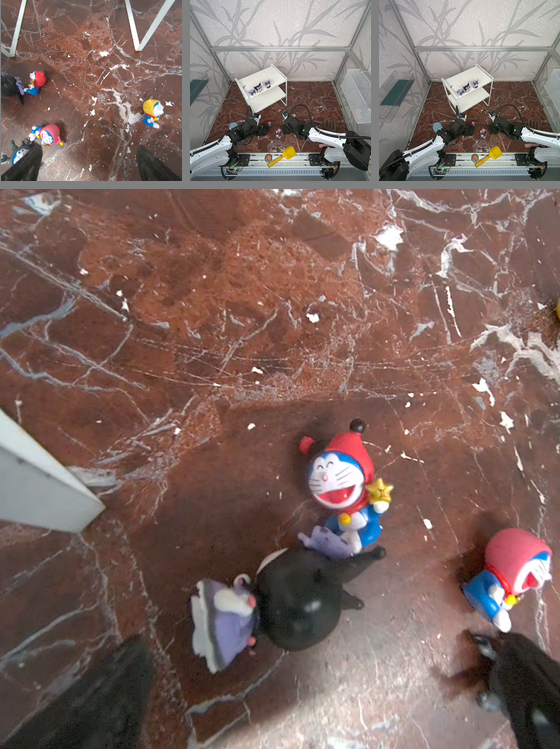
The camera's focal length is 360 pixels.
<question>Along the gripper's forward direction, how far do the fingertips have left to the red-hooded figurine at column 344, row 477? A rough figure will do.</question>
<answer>Roughly 0.06m.</answer>
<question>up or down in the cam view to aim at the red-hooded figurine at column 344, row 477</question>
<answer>Up.</answer>
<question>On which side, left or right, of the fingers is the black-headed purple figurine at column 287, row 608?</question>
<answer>Left.</answer>
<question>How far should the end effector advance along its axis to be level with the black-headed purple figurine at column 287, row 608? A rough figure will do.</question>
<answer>Roughly 0.02m.</answer>
